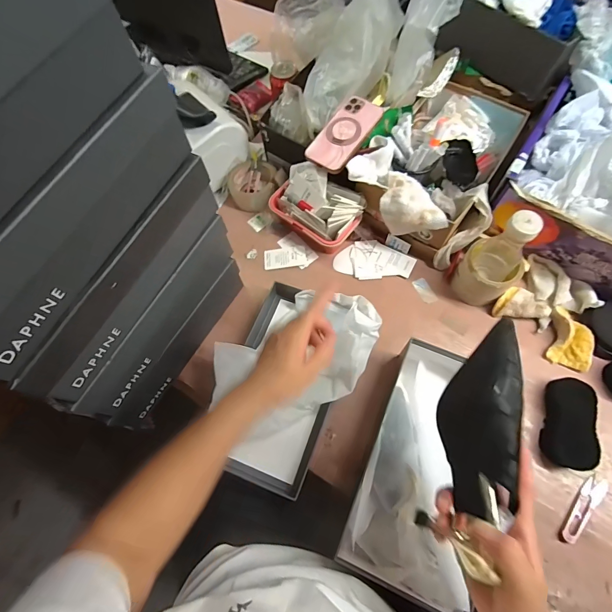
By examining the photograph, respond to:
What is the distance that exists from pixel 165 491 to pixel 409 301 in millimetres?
457

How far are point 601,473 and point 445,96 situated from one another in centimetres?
71.3

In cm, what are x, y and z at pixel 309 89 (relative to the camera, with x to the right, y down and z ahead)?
(0.7, -37.3, 60.6)

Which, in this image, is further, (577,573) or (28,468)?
(28,468)

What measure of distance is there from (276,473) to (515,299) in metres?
0.47

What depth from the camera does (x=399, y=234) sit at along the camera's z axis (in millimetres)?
600

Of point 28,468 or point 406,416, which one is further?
point 28,468

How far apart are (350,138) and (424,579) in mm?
638

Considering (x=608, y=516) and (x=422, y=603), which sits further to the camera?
(x=608, y=516)

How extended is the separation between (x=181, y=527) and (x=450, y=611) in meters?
0.32

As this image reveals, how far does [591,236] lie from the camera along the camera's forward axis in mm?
507

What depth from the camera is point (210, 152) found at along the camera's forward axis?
2.121 ft

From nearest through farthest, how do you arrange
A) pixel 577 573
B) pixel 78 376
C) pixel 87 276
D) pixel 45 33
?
1. pixel 45 33
2. pixel 87 276
3. pixel 78 376
4. pixel 577 573

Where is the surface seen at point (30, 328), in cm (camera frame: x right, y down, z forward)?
(-24.0, 2.0, 30.6)

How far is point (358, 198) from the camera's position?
62.0cm

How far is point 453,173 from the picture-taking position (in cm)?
66.4

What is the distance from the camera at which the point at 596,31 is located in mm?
551

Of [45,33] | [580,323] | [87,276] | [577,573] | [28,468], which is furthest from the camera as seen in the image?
[28,468]

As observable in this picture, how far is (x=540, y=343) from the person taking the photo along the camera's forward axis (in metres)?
0.58

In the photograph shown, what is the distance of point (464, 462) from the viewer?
1.092 ft

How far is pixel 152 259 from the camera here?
15.92 inches

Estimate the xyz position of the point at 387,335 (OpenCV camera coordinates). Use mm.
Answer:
(137, 49, 590)

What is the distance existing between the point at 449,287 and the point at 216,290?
414 mm
